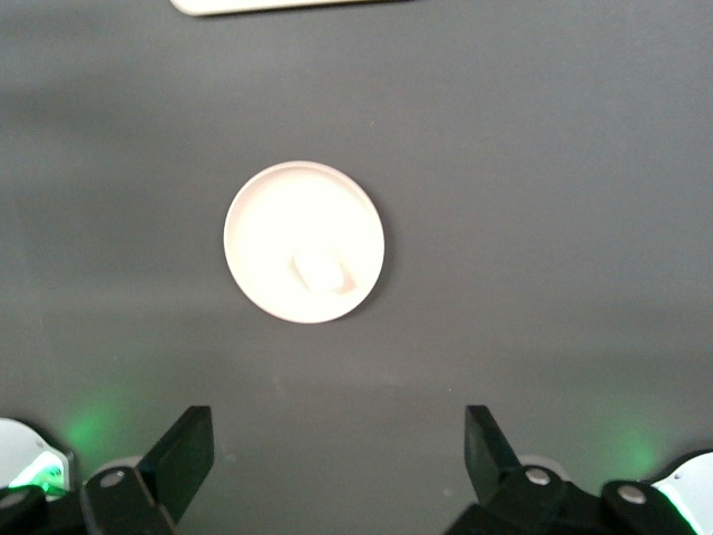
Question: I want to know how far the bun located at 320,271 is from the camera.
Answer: 518 mm

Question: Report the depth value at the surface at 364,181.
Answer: 520 mm

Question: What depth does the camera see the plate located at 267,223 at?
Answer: 538 mm

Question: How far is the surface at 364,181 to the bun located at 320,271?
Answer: 121 mm

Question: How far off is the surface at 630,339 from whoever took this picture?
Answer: 537 mm

